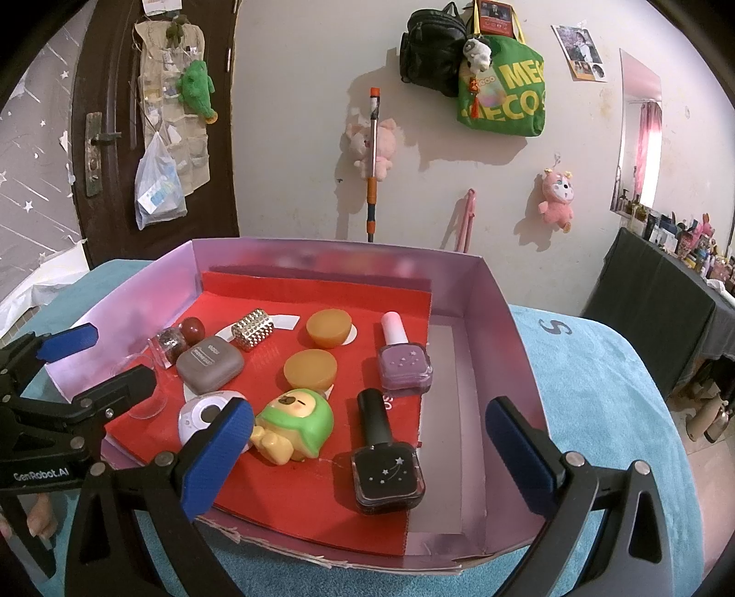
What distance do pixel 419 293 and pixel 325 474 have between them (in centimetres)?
16.7

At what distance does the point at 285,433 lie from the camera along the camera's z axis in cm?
12.7

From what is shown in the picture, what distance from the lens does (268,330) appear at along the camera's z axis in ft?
0.740

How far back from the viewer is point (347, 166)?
39.58 inches

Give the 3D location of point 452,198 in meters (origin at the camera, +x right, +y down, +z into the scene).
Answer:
(0.332, -0.473, 1.002)

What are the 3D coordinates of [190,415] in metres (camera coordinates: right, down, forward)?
(-0.105, 0.057, 0.135)

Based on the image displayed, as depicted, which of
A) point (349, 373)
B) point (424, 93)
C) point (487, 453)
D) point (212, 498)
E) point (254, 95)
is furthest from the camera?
point (254, 95)

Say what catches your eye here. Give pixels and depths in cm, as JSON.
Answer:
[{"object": "red liner", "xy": [293, 487], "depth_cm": 13.1}, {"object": "green toy", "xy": [296, 425], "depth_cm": 12.9}]

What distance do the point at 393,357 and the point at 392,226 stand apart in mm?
1015

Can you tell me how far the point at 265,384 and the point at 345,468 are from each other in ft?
0.287

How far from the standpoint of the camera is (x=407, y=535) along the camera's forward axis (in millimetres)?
108

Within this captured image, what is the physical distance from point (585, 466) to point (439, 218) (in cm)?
112.2

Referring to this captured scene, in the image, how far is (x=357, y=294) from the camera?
10.10 inches

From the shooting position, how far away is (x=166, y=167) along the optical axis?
59.5 centimetres

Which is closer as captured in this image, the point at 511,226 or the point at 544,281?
the point at 511,226

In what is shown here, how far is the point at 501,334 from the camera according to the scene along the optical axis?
6.47 inches

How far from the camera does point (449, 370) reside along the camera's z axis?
0.211 m

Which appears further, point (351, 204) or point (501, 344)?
point (351, 204)
